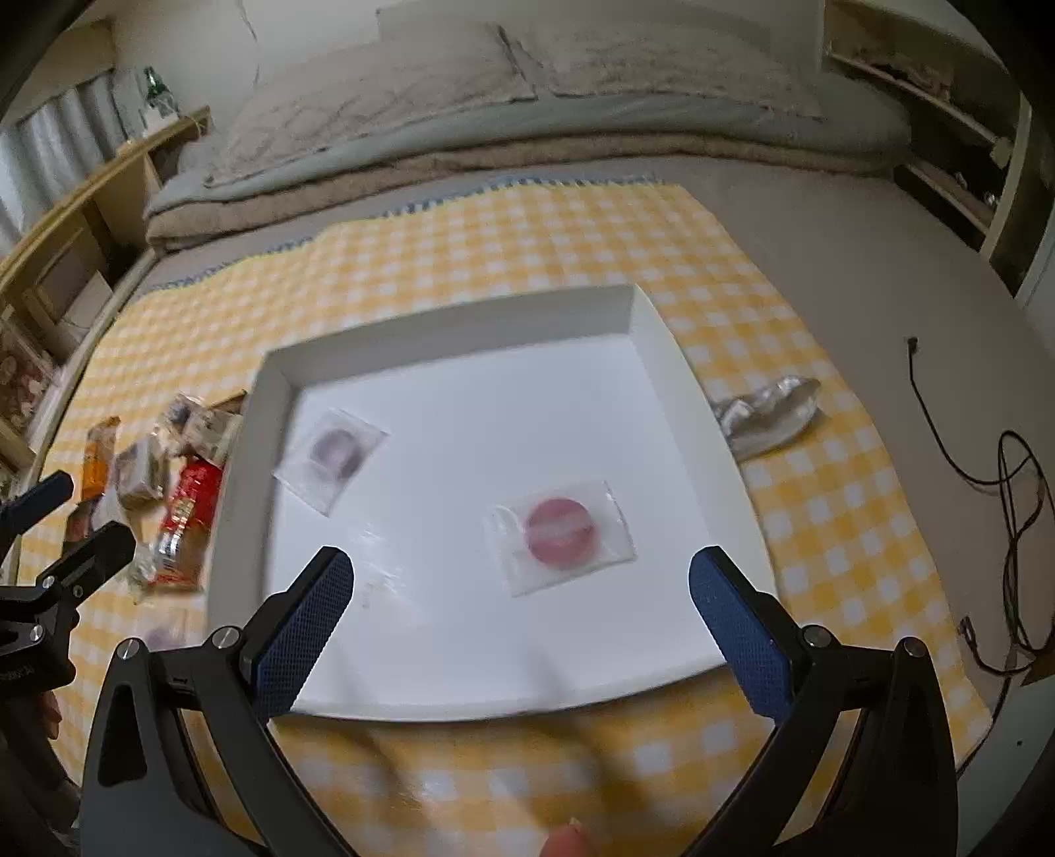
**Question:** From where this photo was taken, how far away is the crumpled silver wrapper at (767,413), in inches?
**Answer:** 9.9 in

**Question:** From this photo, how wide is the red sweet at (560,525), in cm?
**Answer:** 4.2 cm

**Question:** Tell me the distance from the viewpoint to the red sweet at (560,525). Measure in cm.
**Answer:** 23.7 cm

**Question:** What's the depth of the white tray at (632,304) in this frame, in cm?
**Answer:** 30.3 cm

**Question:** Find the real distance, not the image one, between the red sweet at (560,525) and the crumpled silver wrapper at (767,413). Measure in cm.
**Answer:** 16.7 cm

